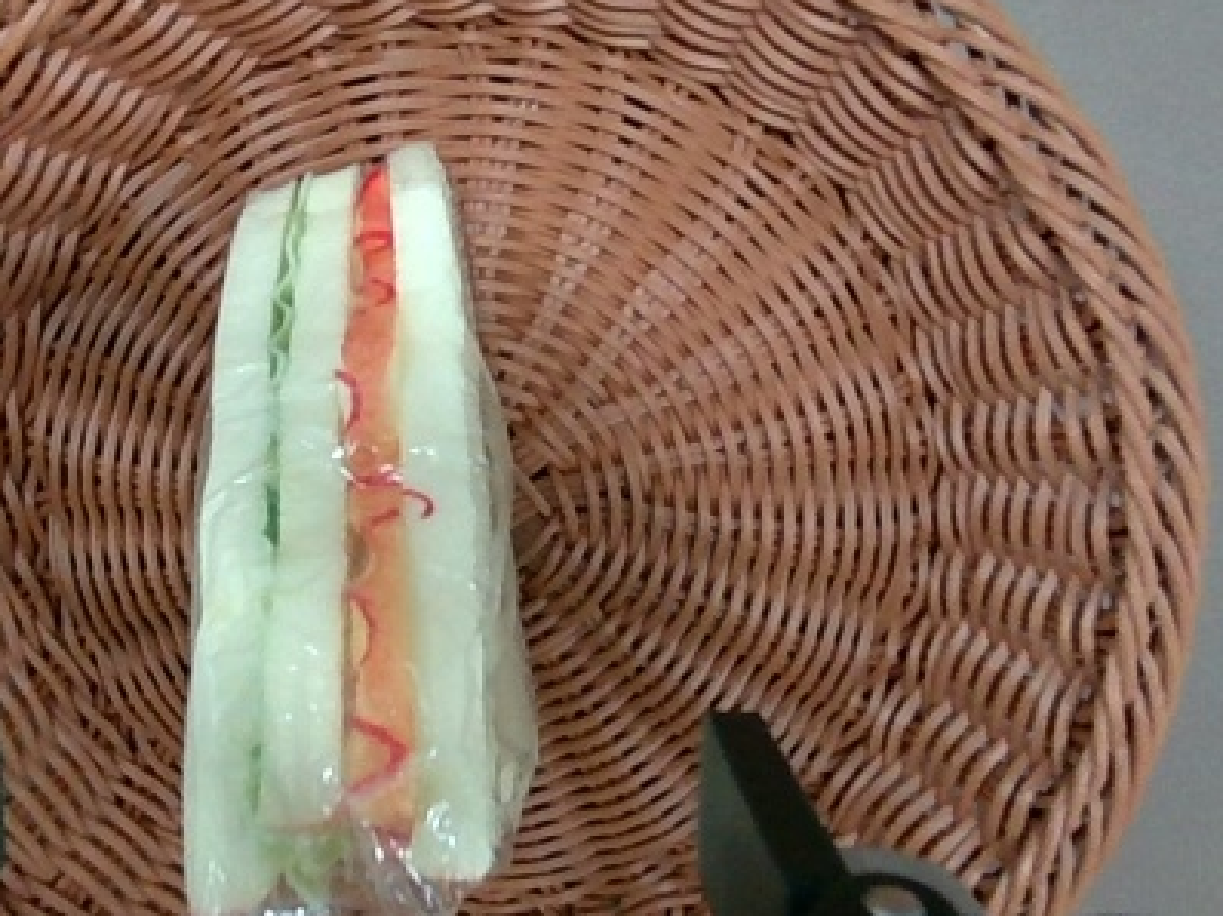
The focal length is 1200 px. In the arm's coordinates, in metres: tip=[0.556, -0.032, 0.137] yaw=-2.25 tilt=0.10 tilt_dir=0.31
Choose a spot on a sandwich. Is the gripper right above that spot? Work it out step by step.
Sandwich: at (351, 548)
Spot straight below the gripper: (383, 664)
Gap right in the picture ≈ -0.007 m
Gap up in the picture ≈ 0.015 m
Picture right, in the arm's axes = (cos(yaw), sin(yaw)) = (cos(-2.25), sin(-2.25)) = (-0.628, -0.778)
Picture up, in the arm's axes = (-sin(yaw), cos(yaw)) = (0.778, -0.628)
Move = gap right * picture right + gap up * picture up = -0.007 * (-0.628, -0.778) + 0.015 * (0.778, -0.628) = (0.016, -0.004) m
New position = tip + move = (0.556, -0.032) + (0.016, -0.004) = (0.572, -0.036) m
Distance to move = sqrt(0.016^2 + (-0.004)^2) = 0.016 m
Lined up (within 0.02 m)? 0.016 < 0.02, so yes
